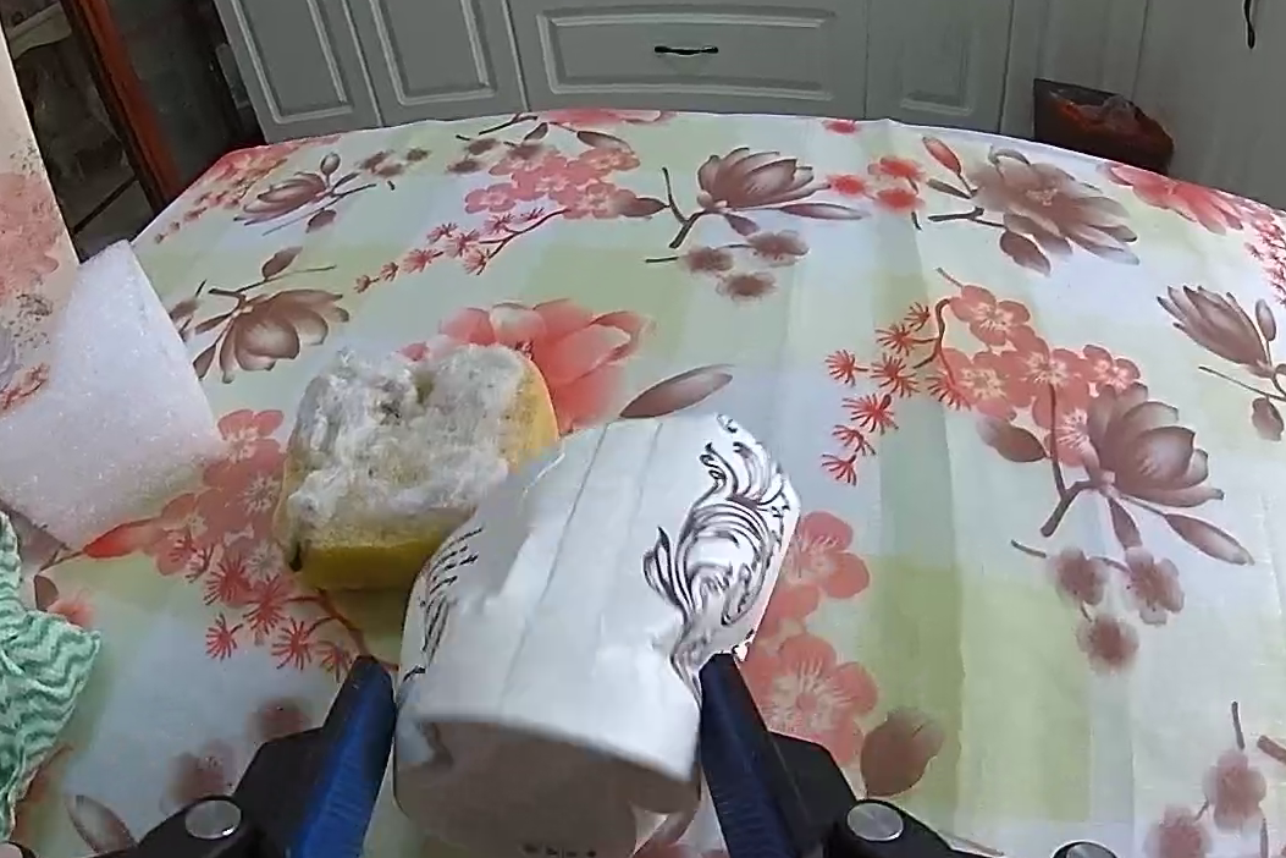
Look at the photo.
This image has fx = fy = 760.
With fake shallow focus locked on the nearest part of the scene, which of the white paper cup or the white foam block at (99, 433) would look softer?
the white foam block
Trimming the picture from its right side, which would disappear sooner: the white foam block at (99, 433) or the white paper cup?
the white paper cup
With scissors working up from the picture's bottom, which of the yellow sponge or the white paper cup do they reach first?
the white paper cup
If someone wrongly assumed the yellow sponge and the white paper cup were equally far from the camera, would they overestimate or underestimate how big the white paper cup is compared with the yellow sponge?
overestimate
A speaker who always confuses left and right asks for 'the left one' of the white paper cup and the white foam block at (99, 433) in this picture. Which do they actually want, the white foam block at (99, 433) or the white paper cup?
the white paper cup
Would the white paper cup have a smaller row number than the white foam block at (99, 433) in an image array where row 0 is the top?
no
